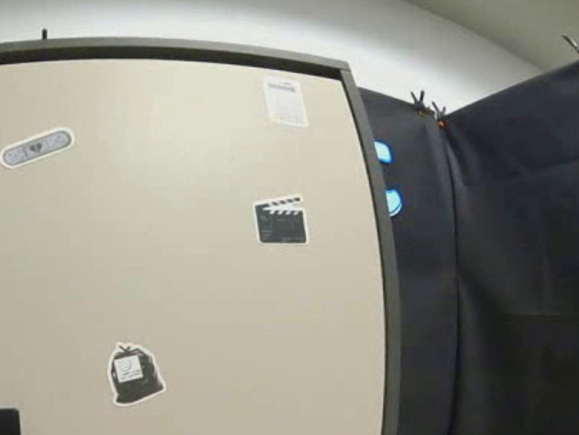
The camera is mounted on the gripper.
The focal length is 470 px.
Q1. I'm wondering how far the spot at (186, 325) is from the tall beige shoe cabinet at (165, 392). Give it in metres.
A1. They're about 0.060 metres apart.

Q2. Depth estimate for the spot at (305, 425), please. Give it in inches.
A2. Approximately 13.6 inches.

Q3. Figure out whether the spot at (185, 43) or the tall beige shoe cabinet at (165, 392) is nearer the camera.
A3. The nearer one is the tall beige shoe cabinet at (165, 392).

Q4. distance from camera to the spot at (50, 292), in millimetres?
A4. 304 millimetres.

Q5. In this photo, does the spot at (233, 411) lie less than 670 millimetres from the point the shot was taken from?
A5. yes

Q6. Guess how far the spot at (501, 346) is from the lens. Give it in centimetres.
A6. That's 96.0 centimetres.

